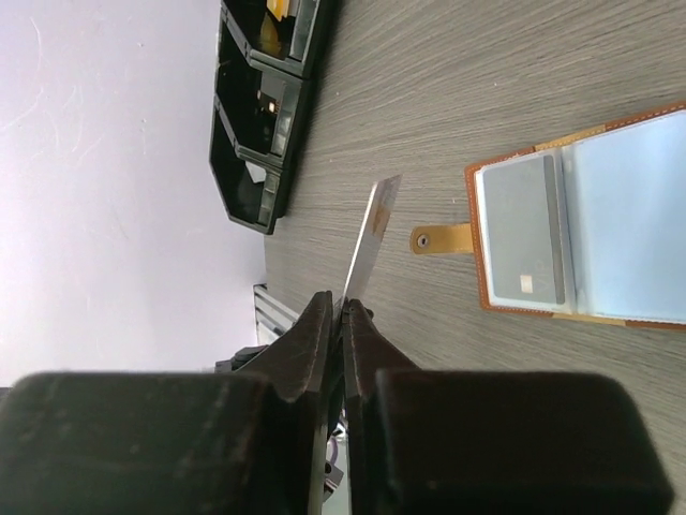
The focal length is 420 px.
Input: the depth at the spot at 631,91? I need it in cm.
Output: It's about 20.2 cm away.
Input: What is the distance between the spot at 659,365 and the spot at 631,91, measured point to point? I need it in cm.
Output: Approximately 13.5 cm.
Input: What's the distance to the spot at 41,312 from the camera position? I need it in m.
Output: 0.643 m, roughly.
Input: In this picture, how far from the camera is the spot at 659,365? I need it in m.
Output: Close to 0.206 m.
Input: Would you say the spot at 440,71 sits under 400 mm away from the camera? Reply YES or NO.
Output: YES
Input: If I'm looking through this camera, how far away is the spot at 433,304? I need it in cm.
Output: 35.3 cm, roughly.
